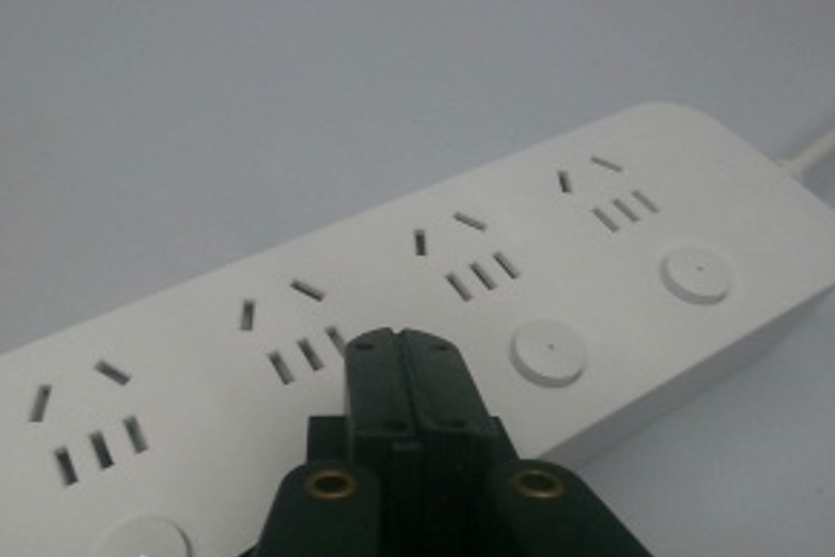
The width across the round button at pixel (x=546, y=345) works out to 14 millimetres.
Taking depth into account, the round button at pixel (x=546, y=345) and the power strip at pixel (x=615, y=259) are 31 millimetres apart.
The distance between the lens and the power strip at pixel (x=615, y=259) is 137 millimetres.
